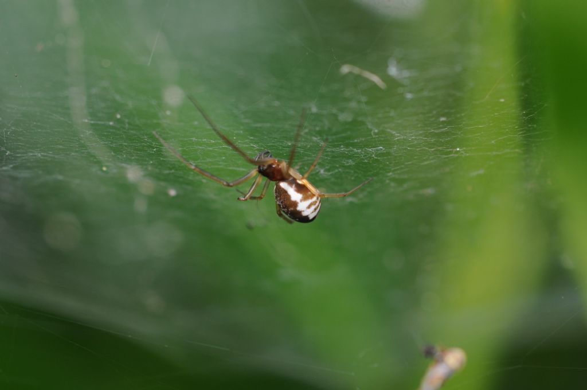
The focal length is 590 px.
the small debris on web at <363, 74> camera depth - 0.046 m
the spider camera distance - 0.042 m
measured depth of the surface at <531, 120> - 0.038 m
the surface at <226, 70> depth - 0.048 m
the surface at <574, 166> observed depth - 0.038 m
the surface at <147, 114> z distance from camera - 0.044 m
